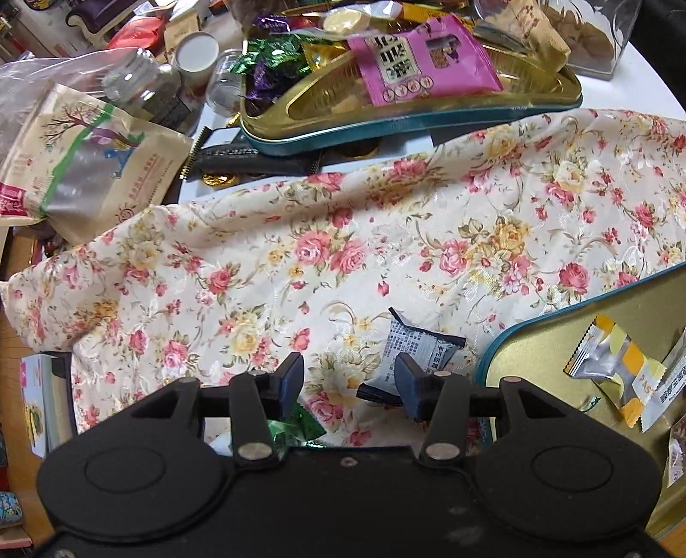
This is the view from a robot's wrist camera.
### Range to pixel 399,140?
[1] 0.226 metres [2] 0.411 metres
1

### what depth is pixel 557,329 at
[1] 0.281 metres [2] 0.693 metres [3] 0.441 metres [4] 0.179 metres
4

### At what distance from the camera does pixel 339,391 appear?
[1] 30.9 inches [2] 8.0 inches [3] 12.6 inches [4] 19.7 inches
2

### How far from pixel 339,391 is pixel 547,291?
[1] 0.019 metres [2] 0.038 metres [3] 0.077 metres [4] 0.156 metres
4

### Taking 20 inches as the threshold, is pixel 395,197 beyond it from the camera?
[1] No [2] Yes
1

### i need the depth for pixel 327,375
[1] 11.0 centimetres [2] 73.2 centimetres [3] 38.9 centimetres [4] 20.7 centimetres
4

